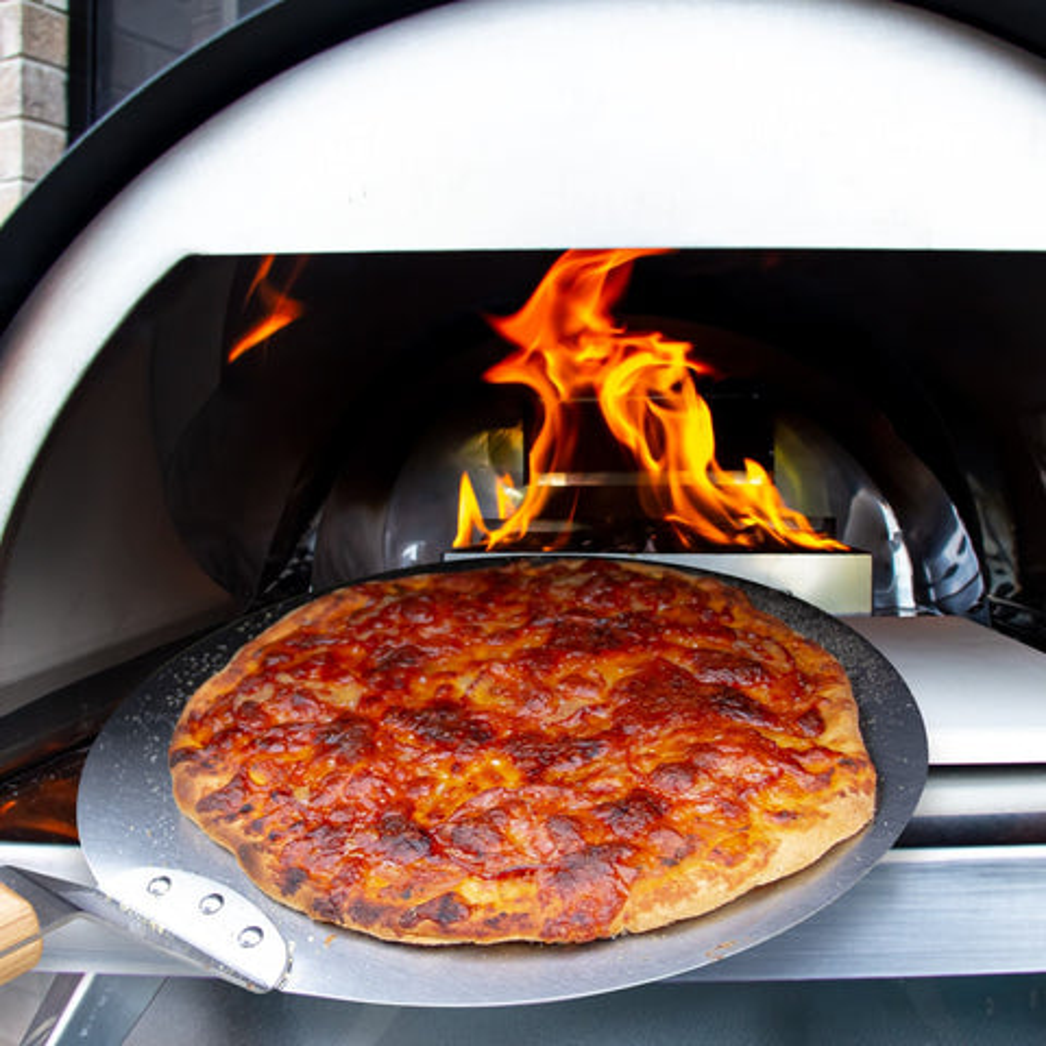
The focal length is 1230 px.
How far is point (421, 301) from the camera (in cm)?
73.7
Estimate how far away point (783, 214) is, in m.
0.464
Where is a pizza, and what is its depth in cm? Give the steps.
Location: (524, 755)
Edge pixels: (171, 761), (864, 748)
Size in pixels = √((864 - 171)² + (761 - 748)²) = 693 px
Real size ≈ 28.0 cm
Depth = focal length × real size / size in pixels = 1230 × 28.0 / 693 = 49.7 cm
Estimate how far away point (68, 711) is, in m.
0.550
